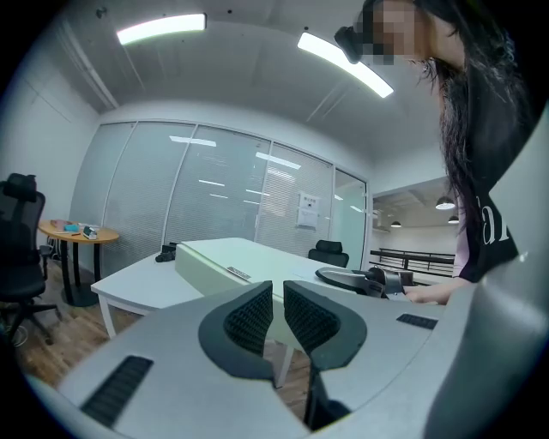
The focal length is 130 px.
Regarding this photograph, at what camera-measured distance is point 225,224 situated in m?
1.412

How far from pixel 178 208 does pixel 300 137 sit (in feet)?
6.360

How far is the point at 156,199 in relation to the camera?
1.177 m

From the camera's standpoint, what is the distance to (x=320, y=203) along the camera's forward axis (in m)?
1.790

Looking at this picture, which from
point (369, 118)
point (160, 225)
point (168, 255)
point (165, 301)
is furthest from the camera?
point (369, 118)

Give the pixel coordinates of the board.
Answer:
(231,262)

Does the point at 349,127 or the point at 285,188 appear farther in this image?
the point at 349,127

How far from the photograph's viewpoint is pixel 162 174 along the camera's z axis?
3.965 feet

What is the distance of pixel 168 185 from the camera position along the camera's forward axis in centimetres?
123.1

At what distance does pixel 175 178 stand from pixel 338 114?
288.7cm

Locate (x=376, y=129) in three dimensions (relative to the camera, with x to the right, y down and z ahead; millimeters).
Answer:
(2154, -1904, 2003)

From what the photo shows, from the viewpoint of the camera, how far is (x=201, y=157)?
1367mm

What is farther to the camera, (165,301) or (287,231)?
(287,231)

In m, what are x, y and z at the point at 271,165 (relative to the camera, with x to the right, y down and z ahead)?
(-0.041, -0.711, 1.620)

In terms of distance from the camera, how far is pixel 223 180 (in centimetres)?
143.5

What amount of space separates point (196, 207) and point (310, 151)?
5.831 feet

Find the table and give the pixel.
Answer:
(141, 279)

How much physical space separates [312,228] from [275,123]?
1.649m

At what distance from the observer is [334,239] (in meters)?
1.847
